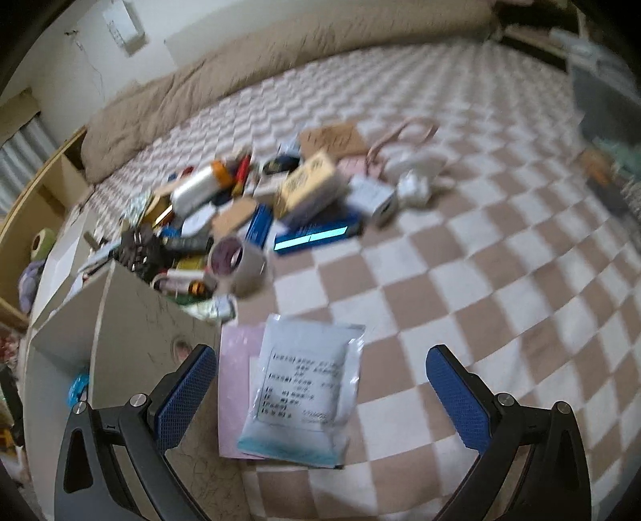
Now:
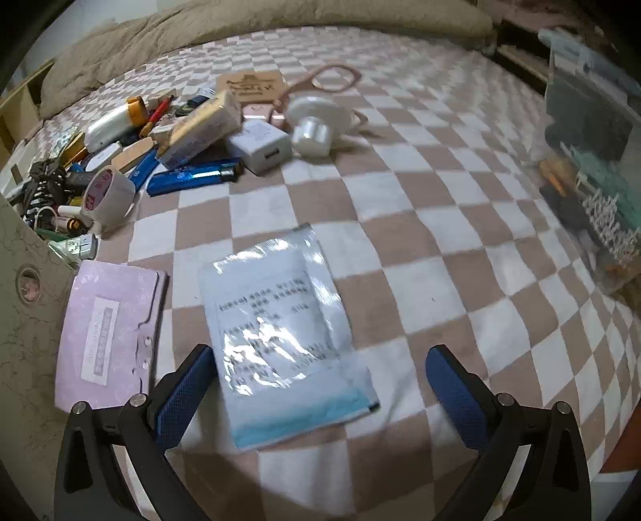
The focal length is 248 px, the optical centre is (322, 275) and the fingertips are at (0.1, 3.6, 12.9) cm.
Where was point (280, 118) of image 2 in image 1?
[377, 171]
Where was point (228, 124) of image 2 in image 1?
[341, 187]
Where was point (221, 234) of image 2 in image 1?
[367, 285]
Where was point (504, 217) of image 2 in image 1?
[566, 226]
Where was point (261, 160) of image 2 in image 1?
[380, 215]
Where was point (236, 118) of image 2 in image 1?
[346, 179]
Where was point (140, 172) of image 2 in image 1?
[258, 233]
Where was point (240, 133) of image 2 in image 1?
[353, 192]
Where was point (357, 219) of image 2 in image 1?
[467, 255]
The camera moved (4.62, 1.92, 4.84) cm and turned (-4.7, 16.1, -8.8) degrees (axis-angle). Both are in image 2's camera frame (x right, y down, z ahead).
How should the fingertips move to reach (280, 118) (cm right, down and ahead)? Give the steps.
In image 1: (377, 171)
Lens distortion: too large to triangulate
Depth ≈ 19.4 cm
Right of the camera ≈ -4.0 cm
Down from the camera ≈ -14.6 cm
From the fingertips = (right, down, depth) - fingertips = (-4.0, -14.6, 19.4) - (0.1, 3.6, 12.9) = (-4.1, -18.2, 6.5) cm
Is that point where the fingertips would close? no
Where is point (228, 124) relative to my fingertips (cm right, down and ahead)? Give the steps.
In image 1: (341, 187)
Lens distortion: too large to triangulate
Depth ≈ 16.4 cm
Right of the camera ≈ -7.7 cm
Down from the camera ≈ -12.4 cm
From the fingertips = (right, down, depth) - fingertips = (-7.7, -12.4, 16.4) - (0.1, 3.6, 12.9) = (-7.8, -16.0, 3.5) cm
Is that point where the fingertips would close? no
